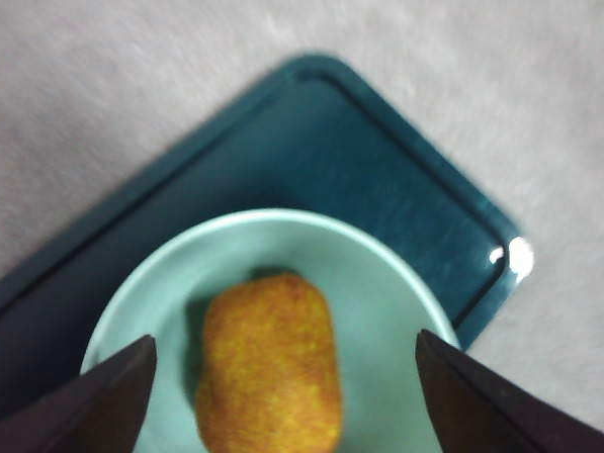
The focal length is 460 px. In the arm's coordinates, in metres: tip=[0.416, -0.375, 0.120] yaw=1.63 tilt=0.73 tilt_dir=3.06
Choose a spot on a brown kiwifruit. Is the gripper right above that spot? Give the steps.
Brown kiwifruit: pixel (271, 373)
Going straight down, the gripper lands at: (277, 360)
Offset right in the picture ≈ -0.001 m
Offset up in the picture ≈ -0.005 m
Picture right, in the arm's axes = (cos(yaw), sin(yaw)) = (cos(1.63), sin(1.63)) = (-0.059, 0.998)
Picture up, in the arm's axes = (-sin(yaw), cos(yaw)) = (-0.998, -0.059)
Move = offset right × picture right + offset up × picture up = -0.001 × (-0.059, 0.998) + (-0.005) × (-0.998, -0.059) = (0.005, -0.001) m
New position = tip + move = (0.416, -0.375) + (0.005, -0.001) = (0.421, -0.376) m
Distance to move = √(0.005² + (-0.001)²) = 0.005 m
Lined up (within 0.02 m)? 0.005 < 0.02, so yes
